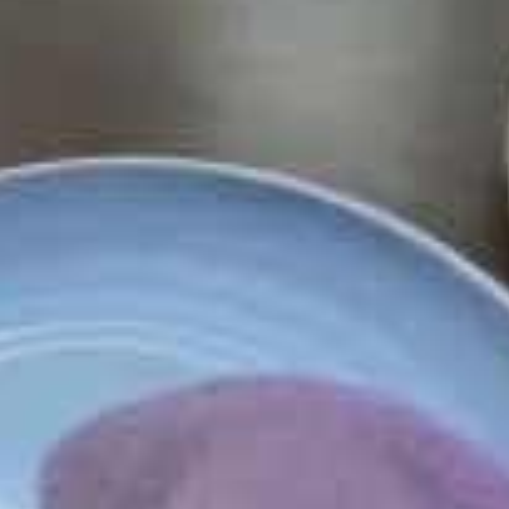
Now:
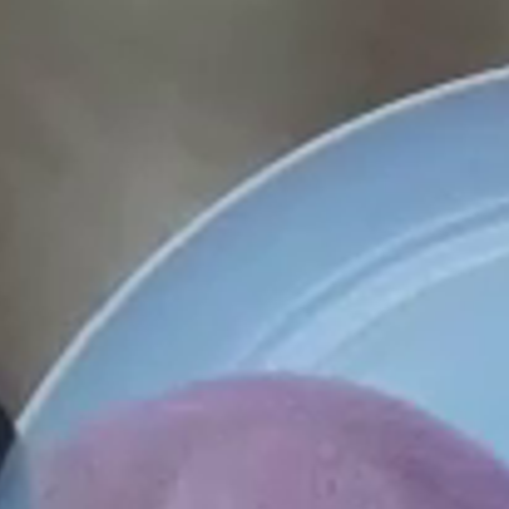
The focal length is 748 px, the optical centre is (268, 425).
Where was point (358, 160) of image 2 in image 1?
out of view
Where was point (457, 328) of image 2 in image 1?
out of view
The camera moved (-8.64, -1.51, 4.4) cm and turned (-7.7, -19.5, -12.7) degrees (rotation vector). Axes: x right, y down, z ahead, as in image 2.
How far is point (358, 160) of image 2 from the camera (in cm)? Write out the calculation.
In image 1: out of view, so can't triangulate
Depth by eye ≈ 15.5 cm
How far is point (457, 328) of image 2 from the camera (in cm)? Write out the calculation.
In image 1: out of view, so can't triangulate
Depth by eye ≈ 15.4 cm
